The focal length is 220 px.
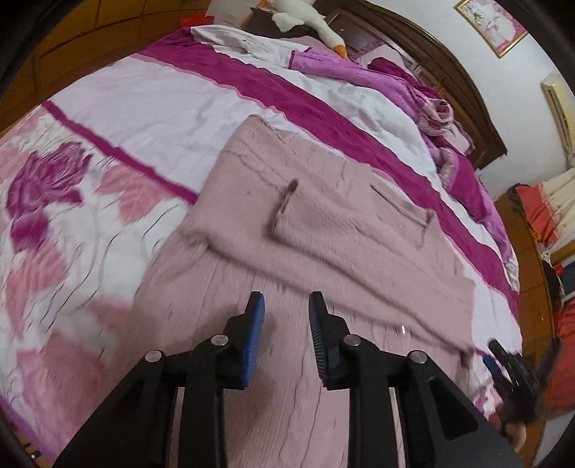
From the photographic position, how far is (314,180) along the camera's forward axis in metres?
0.23

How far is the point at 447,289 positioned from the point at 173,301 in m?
0.37

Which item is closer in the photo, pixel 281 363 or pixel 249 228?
pixel 281 363

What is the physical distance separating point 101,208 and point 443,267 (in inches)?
17.80

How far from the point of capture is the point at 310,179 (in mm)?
229

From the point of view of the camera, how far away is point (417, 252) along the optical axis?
11.01 inches

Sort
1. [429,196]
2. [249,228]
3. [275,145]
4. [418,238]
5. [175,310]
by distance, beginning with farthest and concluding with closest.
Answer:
[429,196]
[418,238]
[275,145]
[249,228]
[175,310]

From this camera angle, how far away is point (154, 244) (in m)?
0.14

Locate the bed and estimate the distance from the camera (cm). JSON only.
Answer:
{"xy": [161, 107], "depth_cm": 19.6}

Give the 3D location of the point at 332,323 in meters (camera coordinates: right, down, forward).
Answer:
(0.019, 0.034, 0.087)

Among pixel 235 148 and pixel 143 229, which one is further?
pixel 235 148

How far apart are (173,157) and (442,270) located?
40.8 centimetres

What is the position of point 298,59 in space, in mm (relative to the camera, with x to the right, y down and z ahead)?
(29, -453, 413)

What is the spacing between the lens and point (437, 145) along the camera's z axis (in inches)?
23.73

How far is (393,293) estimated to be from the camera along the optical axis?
0.20 metres

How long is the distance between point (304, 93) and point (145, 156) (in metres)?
0.34

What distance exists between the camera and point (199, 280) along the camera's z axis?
138 mm

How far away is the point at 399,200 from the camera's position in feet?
1.03
